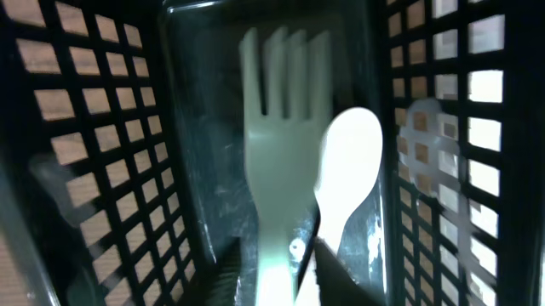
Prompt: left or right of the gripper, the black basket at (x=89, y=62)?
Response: left

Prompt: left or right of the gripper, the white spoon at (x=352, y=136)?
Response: right

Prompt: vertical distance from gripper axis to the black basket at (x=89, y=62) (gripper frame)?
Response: up by 2.4 in

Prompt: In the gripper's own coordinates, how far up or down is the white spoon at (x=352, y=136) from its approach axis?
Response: up by 1.0 in

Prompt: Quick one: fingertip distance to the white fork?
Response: 1.9 in

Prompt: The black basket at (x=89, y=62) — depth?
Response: 3.3 in

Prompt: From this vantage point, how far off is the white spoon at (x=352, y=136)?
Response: 4.9 in

